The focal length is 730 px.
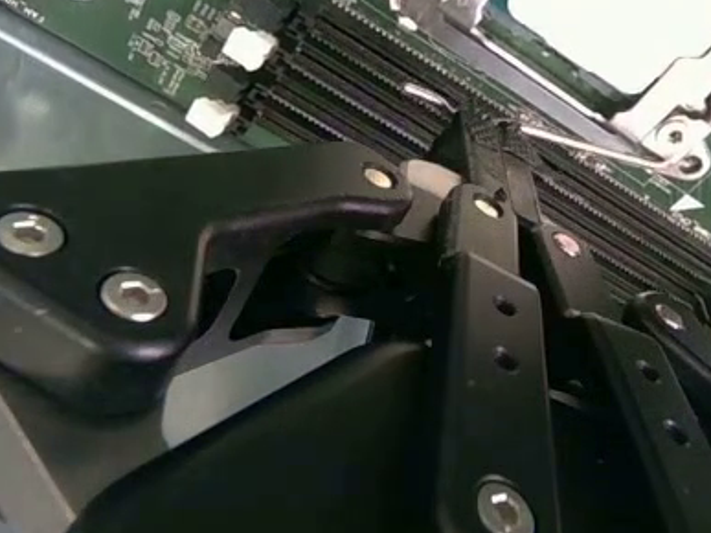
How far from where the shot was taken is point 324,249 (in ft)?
0.35

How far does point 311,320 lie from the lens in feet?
0.36

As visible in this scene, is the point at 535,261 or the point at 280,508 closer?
the point at 280,508

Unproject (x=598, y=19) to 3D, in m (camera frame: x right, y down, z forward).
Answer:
(0.052, -0.053, 0.147)

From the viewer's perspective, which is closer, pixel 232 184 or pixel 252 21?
pixel 232 184

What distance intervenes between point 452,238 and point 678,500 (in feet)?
0.16

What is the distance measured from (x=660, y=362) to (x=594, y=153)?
3.64 inches

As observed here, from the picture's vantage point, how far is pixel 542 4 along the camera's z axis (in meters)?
0.15

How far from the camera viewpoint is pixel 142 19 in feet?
0.57

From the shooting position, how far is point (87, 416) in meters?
0.07

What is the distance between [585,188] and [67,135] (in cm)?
13.1

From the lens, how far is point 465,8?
0.494 feet

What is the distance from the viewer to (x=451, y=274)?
0.314 feet

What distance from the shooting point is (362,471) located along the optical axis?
2.80 inches

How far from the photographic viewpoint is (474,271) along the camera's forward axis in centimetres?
9.6

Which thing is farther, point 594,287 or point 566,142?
point 566,142

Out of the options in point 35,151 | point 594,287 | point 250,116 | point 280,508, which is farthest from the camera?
point 35,151

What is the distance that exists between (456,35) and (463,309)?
92 mm

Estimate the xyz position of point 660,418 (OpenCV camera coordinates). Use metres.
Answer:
(0.036, 0.018, 0.084)

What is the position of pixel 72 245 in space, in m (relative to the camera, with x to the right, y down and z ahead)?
(-0.028, -0.002, 0.075)

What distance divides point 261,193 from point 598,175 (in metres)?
0.11

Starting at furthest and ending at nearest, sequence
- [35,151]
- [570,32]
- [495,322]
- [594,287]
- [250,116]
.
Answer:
[35,151] → [250,116] → [570,32] → [594,287] → [495,322]

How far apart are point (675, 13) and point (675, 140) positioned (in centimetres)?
3.3
